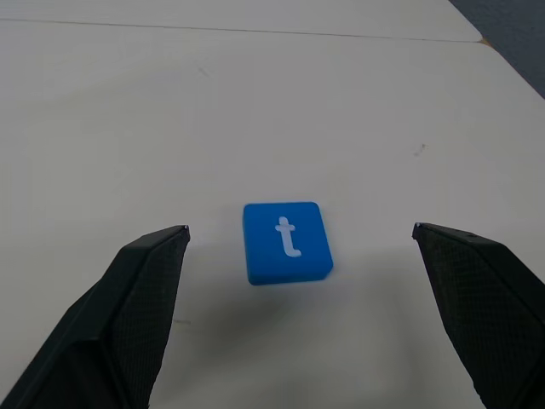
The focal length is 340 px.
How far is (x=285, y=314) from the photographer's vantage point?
0.125m

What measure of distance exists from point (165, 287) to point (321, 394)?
0.211 feet

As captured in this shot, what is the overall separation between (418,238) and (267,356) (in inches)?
2.48

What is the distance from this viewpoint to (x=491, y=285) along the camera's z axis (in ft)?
0.224

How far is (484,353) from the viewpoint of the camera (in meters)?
0.071

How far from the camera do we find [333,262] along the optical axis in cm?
14.0

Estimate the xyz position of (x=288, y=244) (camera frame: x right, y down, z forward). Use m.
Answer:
(0.007, 0.016, 0.131)

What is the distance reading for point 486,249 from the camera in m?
0.073

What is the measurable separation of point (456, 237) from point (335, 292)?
2.36 inches

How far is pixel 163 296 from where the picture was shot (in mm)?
79

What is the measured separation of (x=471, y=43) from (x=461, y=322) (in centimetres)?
31.6

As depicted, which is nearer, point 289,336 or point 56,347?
point 56,347

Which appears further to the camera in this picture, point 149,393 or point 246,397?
point 246,397

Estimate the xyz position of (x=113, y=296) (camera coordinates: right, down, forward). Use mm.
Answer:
(-29, 17, 63)

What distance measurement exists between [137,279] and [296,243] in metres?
0.075

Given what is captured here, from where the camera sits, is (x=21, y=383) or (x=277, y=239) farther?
(x=277, y=239)

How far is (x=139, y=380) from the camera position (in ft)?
0.218

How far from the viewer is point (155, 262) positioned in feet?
0.249

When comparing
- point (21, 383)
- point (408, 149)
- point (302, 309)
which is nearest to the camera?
point (21, 383)

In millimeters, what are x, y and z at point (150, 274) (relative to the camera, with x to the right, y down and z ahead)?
(-26, 15, 72)

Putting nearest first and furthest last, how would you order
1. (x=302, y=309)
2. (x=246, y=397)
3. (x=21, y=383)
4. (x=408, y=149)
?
(x=21, y=383) < (x=246, y=397) < (x=302, y=309) < (x=408, y=149)

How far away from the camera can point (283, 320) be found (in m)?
0.123
